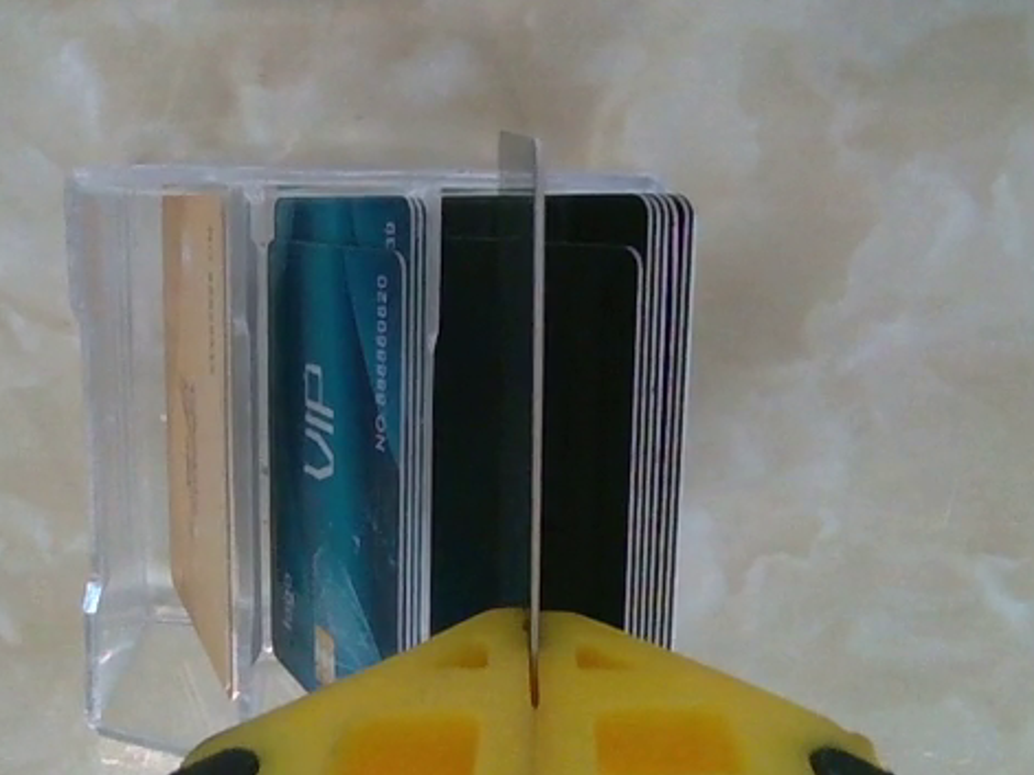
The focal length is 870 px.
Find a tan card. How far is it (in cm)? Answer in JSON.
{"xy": [194, 218], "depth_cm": 15.2}
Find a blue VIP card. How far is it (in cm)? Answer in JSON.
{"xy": [334, 295], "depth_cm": 14.3}
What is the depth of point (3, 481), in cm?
20.4
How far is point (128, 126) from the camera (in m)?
0.190
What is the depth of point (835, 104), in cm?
17.2
